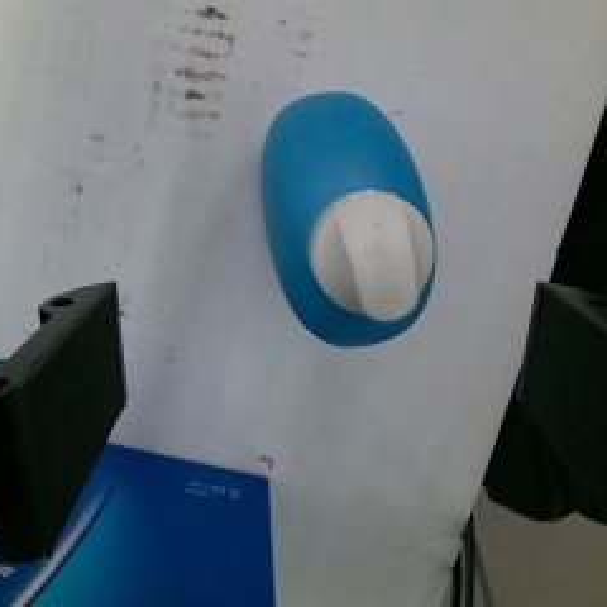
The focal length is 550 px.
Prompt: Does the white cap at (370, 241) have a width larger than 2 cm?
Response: Yes.

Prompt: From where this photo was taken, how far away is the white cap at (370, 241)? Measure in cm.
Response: 13.9 cm.

